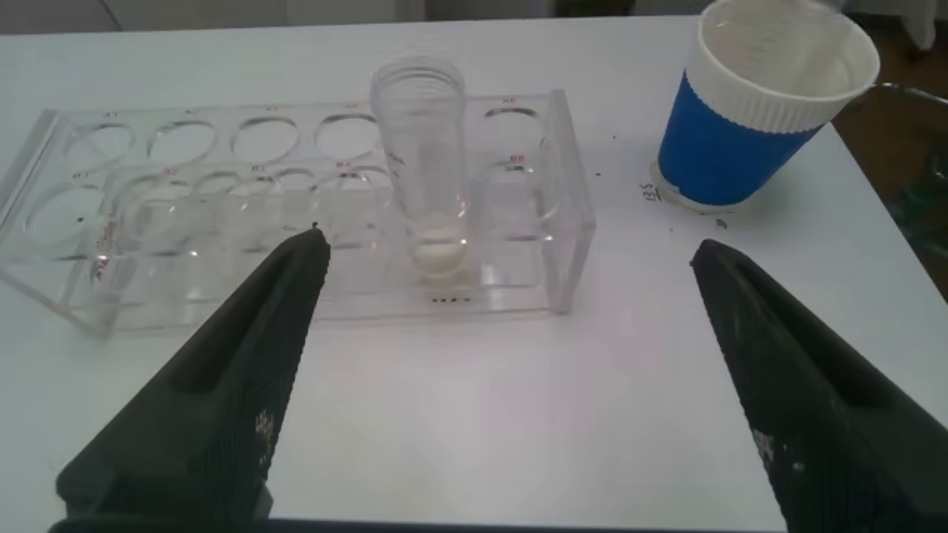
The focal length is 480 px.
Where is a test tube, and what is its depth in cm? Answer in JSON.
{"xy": [419, 83], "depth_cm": 16.2}
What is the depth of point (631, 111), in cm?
31.3
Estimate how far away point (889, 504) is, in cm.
6.4
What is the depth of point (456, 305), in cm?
24.1
